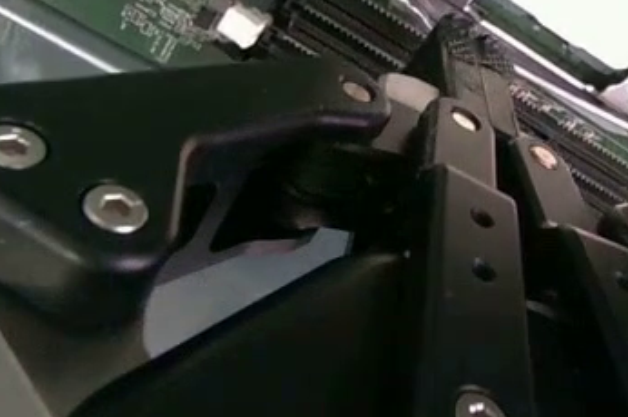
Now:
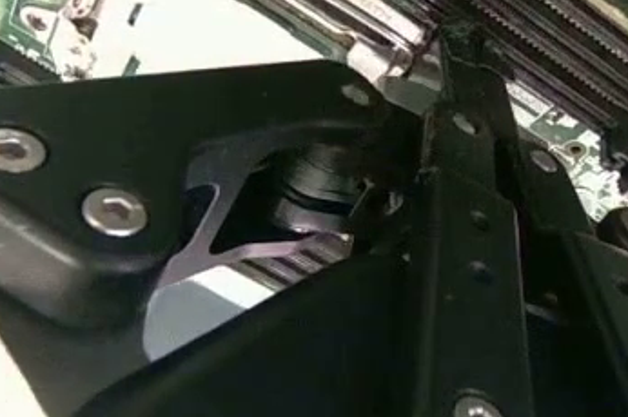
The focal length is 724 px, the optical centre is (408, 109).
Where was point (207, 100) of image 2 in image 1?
on the gripper
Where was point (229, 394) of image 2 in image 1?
on the gripper
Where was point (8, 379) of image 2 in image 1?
on the gripper
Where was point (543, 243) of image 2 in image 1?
on the gripper
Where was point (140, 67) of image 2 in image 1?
out of view
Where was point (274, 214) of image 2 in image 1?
on the gripper
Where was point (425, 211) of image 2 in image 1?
on the gripper
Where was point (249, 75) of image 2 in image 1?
on the gripper
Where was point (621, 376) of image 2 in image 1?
on the gripper
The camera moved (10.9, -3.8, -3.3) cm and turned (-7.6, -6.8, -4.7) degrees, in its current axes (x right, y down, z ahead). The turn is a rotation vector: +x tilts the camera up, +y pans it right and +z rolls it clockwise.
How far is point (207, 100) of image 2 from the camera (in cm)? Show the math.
Match in image 1: it moves with the camera, so can't triangulate
Depth by eye ≈ 9.2 cm
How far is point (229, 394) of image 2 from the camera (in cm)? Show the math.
Match in image 1: it moves with the camera, so can't triangulate
Depth by eye ≈ 6.2 cm
